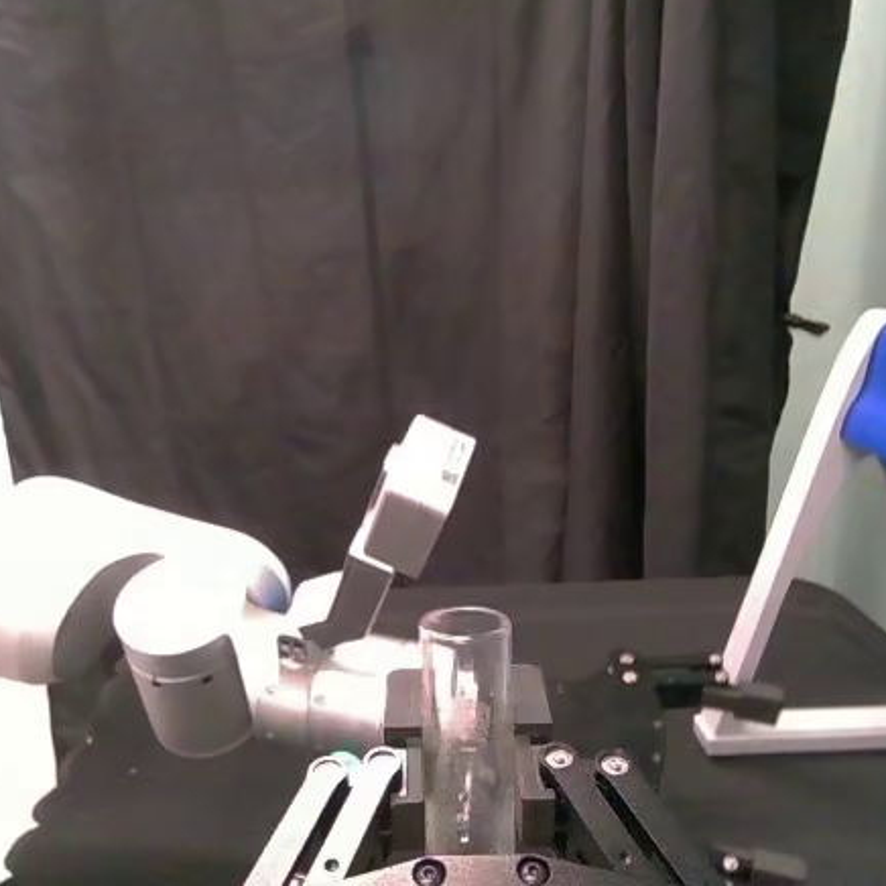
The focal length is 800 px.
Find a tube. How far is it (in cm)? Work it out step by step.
Pixel: (468, 706)
Endpoints: (423, 732), (515, 730)
Size in the image = √((515 − 423)² + (732 − 730)²) = 92 px
Physical size ≈ 1.7 cm
Distance = focal length × physical size / size in the image = 800 × 1.7 / 92 = 14.8 cm
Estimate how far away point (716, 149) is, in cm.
78.6
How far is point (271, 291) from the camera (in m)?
1.198
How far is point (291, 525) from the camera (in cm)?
128.3
